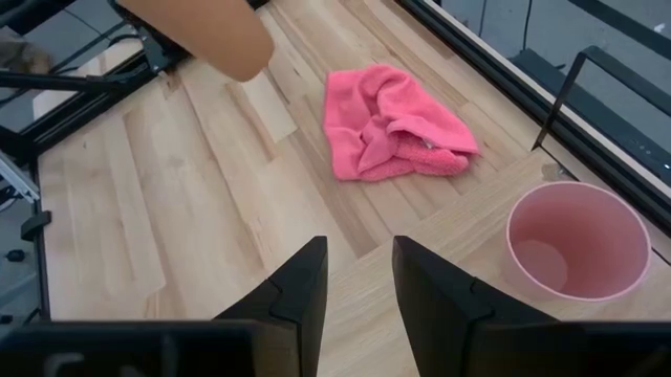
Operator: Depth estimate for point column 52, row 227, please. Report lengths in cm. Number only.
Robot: 58.0
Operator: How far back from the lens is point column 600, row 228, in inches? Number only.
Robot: 9.8
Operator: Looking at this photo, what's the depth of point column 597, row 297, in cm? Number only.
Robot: 22.0
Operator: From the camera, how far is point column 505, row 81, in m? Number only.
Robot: 0.433
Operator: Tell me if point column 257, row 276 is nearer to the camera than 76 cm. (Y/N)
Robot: Y.
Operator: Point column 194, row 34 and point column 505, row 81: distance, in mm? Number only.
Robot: 371
